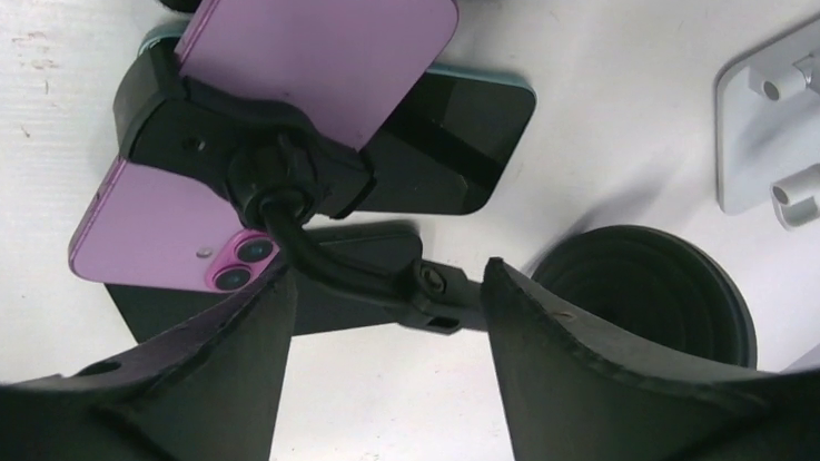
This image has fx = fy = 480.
tool tip to the phone at 319,29 along axis (centimeters) = 4.6
hand lateral shift for the phone at 319,29 (centimeters; count right as positive) = -1.9
